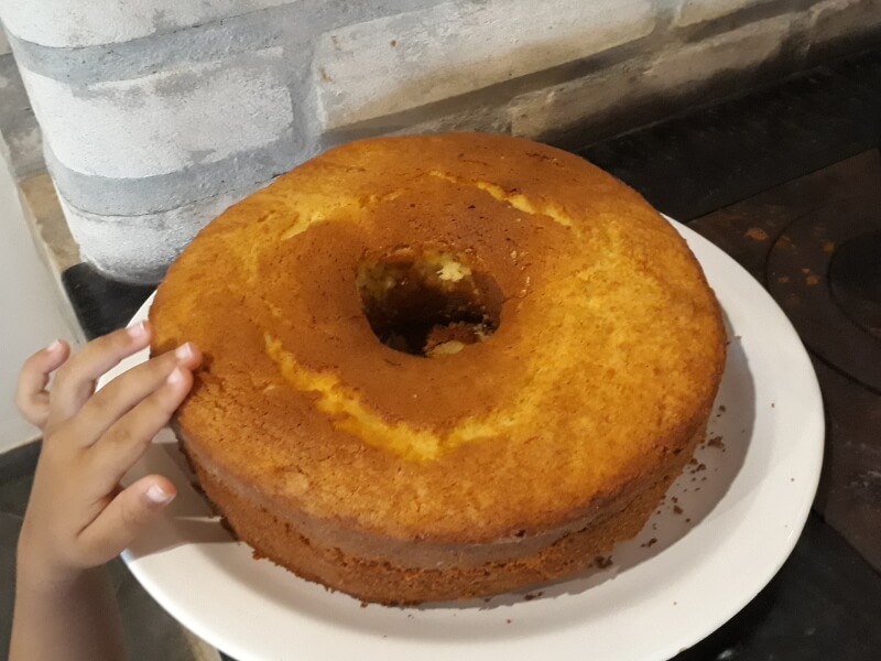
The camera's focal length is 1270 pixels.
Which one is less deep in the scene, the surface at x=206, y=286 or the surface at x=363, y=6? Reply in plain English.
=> Comparing the surface at x=206, y=286 with the surface at x=363, y=6, the nearer to the camera is the surface at x=206, y=286.
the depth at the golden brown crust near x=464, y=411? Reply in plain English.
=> From the viewpoint of this photo, the golden brown crust near x=464, y=411 is 54.4 centimeters away.
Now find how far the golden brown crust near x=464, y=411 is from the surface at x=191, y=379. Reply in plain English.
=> The vector from the surface at x=191, y=379 to the golden brown crust near x=464, y=411 has a length of 11.8 centimeters.
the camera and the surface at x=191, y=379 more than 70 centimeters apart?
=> no
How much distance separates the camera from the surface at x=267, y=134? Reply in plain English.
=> The surface at x=267, y=134 sits 71.5 centimeters from the camera.
